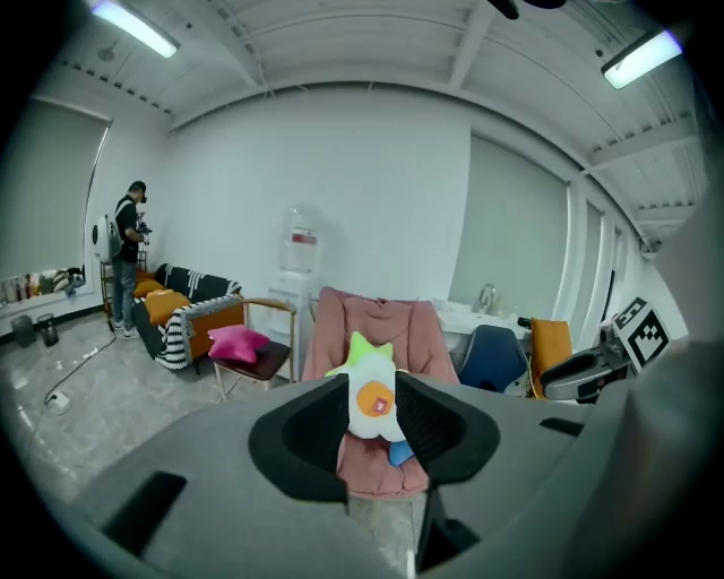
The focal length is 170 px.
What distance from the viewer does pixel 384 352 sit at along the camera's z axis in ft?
2.490

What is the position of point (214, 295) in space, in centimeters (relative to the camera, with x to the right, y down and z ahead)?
(-148.2, 6.8, 131.1)

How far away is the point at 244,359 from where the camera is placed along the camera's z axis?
0.678 metres

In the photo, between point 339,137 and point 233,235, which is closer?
point 339,137

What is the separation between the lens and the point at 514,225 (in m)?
1.226

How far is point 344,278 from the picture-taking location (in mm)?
1322

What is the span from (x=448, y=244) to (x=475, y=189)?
593 millimetres

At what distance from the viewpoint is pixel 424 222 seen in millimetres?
1219

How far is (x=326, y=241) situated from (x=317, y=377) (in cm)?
101.4

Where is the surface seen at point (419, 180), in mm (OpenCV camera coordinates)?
(395, -846, 1168)

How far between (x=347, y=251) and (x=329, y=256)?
0.148 m

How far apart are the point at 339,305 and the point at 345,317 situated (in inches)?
2.49

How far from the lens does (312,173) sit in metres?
1.204

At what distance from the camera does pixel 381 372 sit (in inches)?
22.65

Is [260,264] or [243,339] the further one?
[260,264]

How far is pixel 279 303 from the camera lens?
1005mm

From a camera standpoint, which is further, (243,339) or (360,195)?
(360,195)

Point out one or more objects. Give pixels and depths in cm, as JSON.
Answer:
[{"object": "fried-egg pillow", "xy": [372, 399], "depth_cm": 51.4}]
